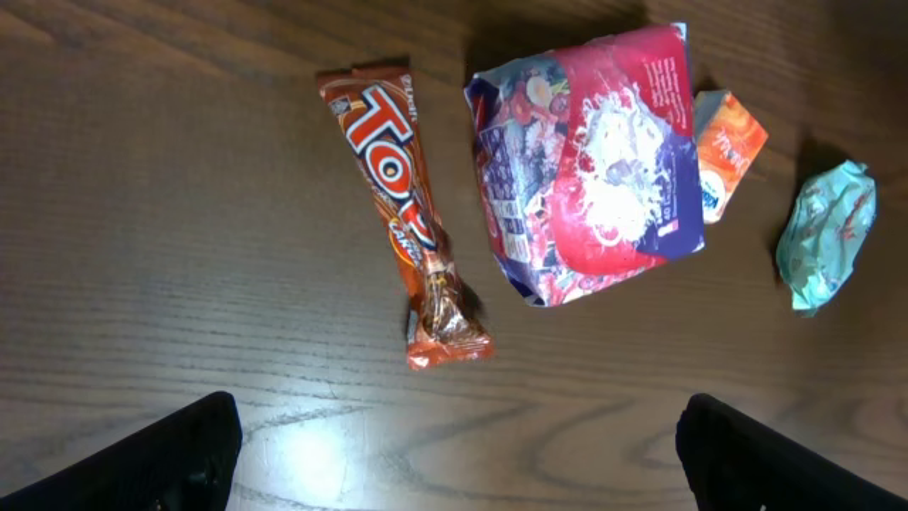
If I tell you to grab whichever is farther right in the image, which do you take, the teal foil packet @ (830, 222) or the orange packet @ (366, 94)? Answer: the teal foil packet
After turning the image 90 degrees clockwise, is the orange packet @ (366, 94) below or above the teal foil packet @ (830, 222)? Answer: above
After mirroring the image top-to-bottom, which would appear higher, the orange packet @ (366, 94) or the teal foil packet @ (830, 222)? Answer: the teal foil packet
